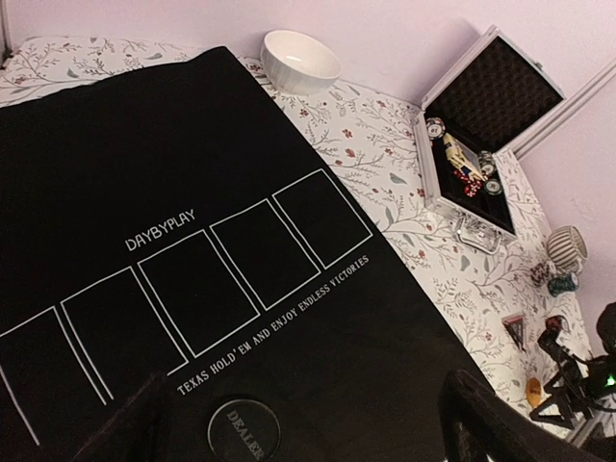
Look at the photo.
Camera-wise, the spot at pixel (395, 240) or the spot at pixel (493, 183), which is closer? The spot at pixel (395, 240).
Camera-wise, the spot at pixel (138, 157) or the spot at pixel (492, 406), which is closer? The spot at pixel (492, 406).
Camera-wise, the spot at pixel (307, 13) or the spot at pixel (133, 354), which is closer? The spot at pixel (133, 354).
